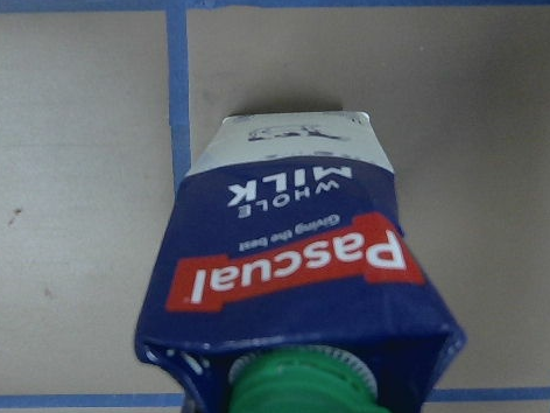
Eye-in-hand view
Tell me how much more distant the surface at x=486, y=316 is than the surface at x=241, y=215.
That's about 6.8 in.
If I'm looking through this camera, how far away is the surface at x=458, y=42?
It's roughly 11.0 in from the lens.
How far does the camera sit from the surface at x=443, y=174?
The camera is 11.9 in from the surface at x=443, y=174.
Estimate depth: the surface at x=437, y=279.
The camera is 12.8 in from the surface at x=437, y=279.
